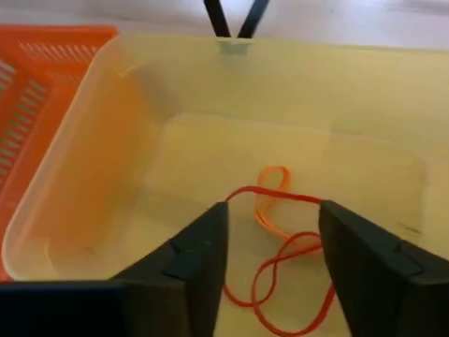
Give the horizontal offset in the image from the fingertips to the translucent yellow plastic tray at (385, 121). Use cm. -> right: 5.8 cm
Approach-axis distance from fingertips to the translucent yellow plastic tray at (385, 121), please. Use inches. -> 2.3 in
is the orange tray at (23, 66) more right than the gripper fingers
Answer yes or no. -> no
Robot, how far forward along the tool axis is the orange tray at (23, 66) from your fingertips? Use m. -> 0.136 m
